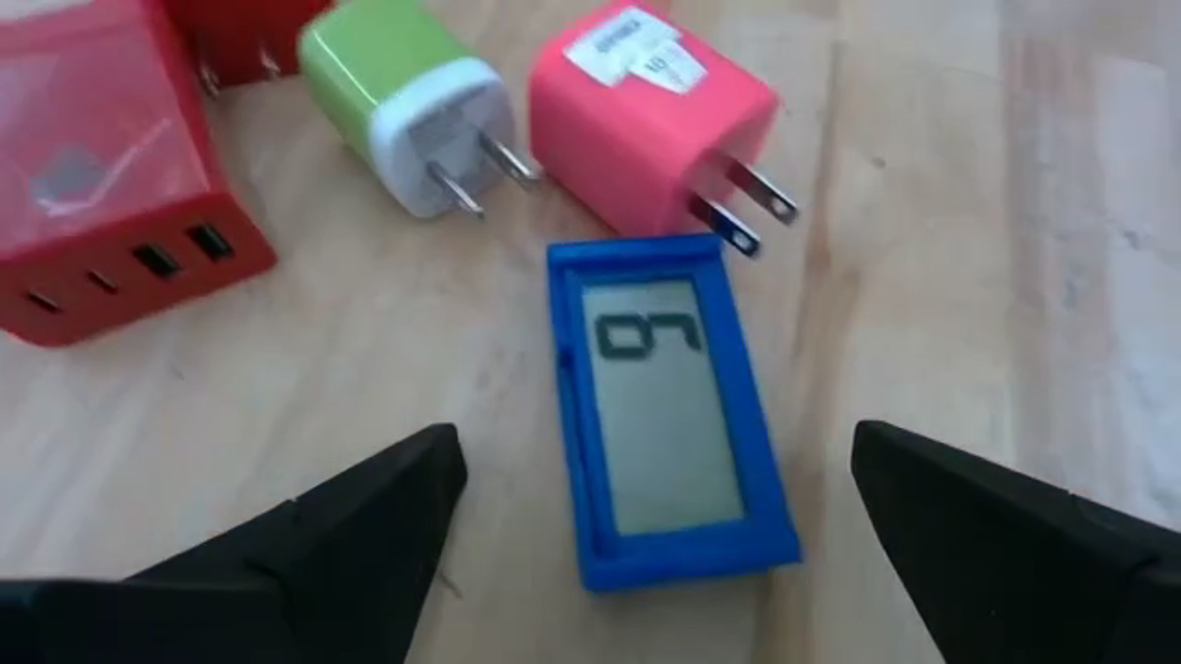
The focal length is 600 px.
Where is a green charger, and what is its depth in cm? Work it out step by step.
Pixel: (403, 93)
Edge pixels: (354, 152), (472, 51)
Apparent size = sqrt((472 - 354)^2 + (152 - 51)^2) = 155 px
True size: about 2.9 cm
Depth = focal length * true size / apparent size = 600 * 2.9 / 155 = 11.2 cm
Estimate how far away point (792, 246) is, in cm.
12.6
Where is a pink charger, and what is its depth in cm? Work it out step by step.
Pixel: (637, 102)
Edge pixels: (608, 222), (720, 58)
Apparent size = sqrt((720 - 608)^2 + (222 - 58)^2) = 199 px
True size: about 3.6 cm
Depth = focal length * true size / apparent size = 600 * 3.6 / 199 = 10.9 cm
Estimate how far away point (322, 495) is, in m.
0.077
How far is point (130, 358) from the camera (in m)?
0.110
